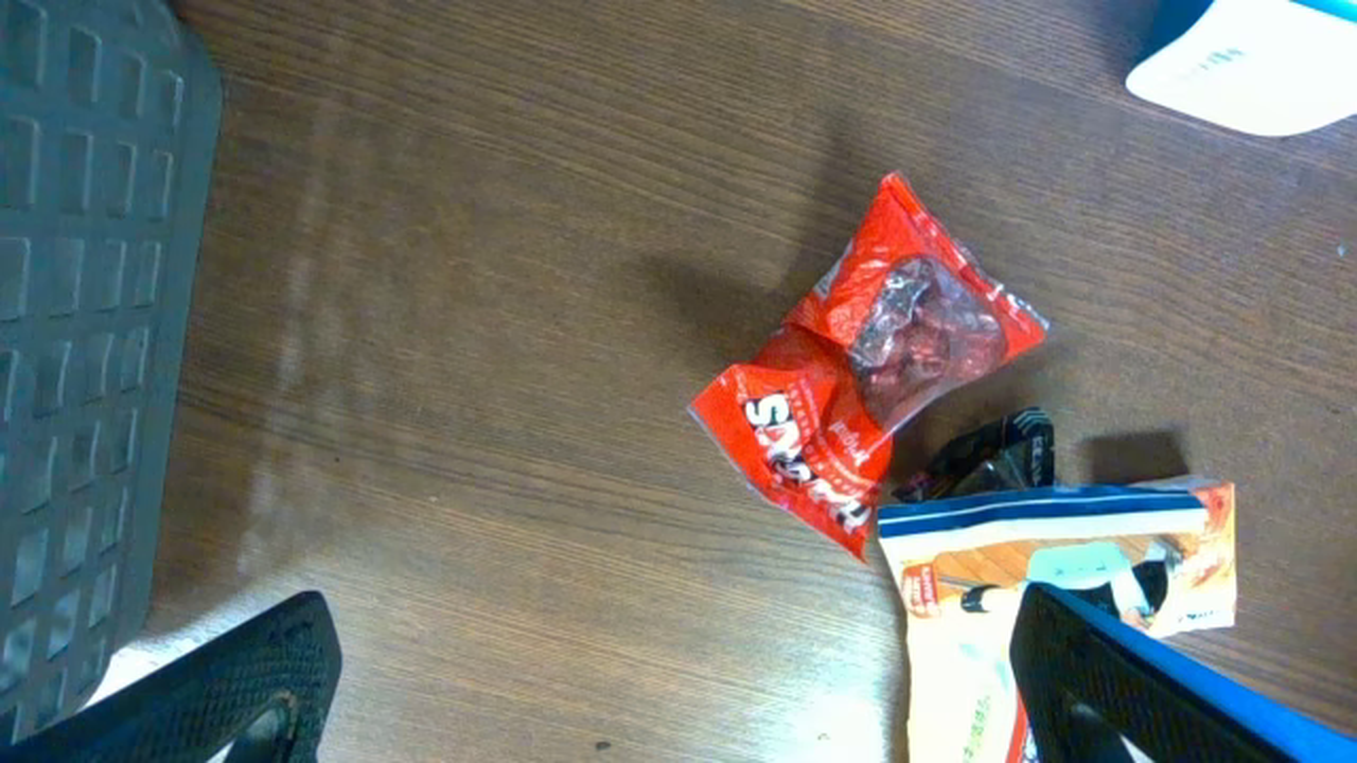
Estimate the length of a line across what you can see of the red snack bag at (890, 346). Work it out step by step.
Real size ≈ 14.1 cm
Endpoints: (764, 494), (970, 254)
Size in pixels = √((970 - 764)² + (494 - 254)²) = 316 px
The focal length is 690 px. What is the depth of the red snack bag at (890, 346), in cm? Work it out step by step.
Distance = focal length · real size / size in pixels = 690 · 14.1 / 316 = 30.8 cm
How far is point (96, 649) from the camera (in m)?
0.306
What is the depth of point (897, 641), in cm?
36.7
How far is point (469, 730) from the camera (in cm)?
37.0
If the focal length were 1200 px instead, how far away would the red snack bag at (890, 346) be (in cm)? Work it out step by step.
Distance = focal length · real size / size in pixels = 1200 · 14.1 / 316 = 53.5 cm
